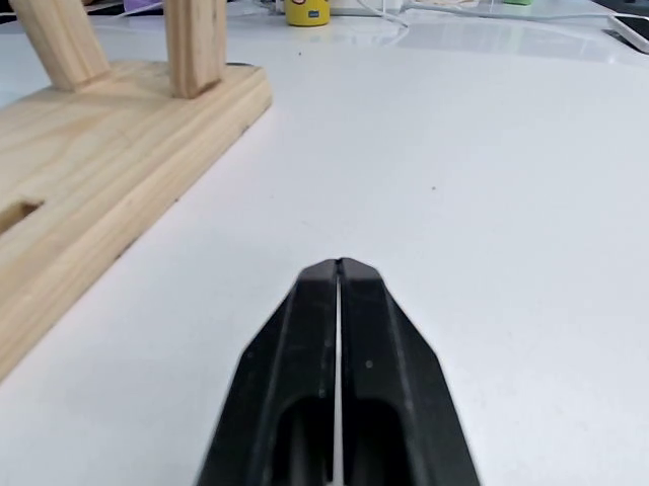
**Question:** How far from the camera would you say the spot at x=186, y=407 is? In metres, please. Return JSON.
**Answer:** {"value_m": 0.089}

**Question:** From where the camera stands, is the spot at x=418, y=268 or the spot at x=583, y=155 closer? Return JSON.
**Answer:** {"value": "spot at x=418, y=268"}

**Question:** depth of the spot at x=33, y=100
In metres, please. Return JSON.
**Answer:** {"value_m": 0.207}

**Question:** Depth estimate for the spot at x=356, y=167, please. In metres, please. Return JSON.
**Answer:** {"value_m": 0.174}

